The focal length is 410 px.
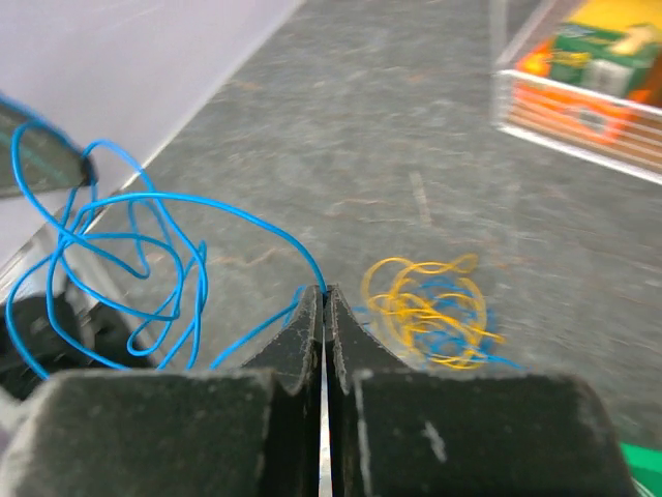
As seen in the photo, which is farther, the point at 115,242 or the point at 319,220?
the point at 115,242

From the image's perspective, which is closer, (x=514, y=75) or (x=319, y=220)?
(x=514, y=75)

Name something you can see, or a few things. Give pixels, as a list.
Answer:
- blue cable (136, 237)

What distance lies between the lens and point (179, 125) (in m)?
0.61

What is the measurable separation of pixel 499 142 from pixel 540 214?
0.302ft

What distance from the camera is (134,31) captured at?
55.7 cm

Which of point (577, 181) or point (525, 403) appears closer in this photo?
point (525, 403)

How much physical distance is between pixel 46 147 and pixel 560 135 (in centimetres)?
40.3

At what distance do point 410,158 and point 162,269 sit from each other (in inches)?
12.84

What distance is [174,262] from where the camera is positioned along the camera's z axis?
50.2 cm

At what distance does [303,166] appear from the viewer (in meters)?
0.49

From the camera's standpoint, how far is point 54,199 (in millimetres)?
606

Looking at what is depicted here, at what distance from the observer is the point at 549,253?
355 millimetres

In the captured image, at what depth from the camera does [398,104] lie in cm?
48.0

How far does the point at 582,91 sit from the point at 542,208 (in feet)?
0.34

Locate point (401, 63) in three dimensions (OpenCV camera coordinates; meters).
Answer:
(0.091, -0.232, 0.505)

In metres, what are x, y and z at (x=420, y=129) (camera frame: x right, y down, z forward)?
(0.103, -0.134, 0.454)

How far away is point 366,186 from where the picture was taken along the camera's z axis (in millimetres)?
448
